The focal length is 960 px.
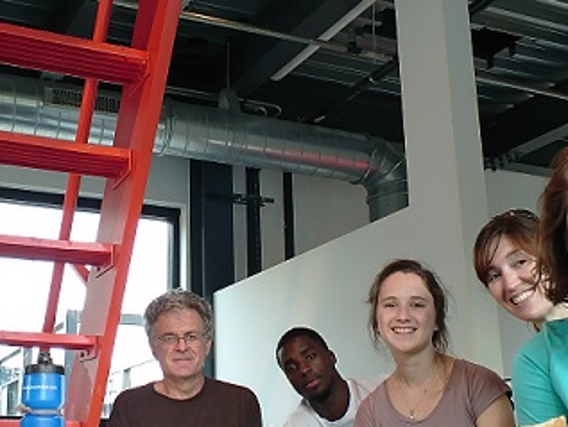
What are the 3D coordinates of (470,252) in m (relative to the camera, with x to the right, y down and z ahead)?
(0.76, 0.15, 4.08)

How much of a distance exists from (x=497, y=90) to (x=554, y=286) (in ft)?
19.0

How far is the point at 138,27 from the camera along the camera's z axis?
3.00 meters

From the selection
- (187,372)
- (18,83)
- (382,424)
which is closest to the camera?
(382,424)

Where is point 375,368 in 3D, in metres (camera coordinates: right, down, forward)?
(0.46, 0.79, 5.12)

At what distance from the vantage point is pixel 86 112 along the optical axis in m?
3.66

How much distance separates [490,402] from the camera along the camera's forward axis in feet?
8.92

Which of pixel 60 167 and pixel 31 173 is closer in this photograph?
pixel 60 167

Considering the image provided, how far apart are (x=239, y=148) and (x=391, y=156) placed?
1161mm

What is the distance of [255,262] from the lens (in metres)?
7.44

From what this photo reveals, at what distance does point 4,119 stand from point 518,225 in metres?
3.73

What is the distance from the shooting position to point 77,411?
3049mm

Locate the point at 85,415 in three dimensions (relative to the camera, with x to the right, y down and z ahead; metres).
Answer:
(-0.62, 0.63, 3.00)

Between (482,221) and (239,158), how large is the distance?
260 cm

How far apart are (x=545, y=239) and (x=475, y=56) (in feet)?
16.5

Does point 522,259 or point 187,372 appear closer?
point 522,259

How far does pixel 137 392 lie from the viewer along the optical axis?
11.5 ft

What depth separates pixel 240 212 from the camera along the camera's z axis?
25.0 ft

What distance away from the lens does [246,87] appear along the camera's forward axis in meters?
6.70

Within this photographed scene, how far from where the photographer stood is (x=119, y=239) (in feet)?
9.69

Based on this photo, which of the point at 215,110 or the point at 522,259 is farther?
the point at 215,110

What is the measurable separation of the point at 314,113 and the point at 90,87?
4.00 metres

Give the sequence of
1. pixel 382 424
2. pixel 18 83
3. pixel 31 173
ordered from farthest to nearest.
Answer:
pixel 31 173 → pixel 18 83 → pixel 382 424
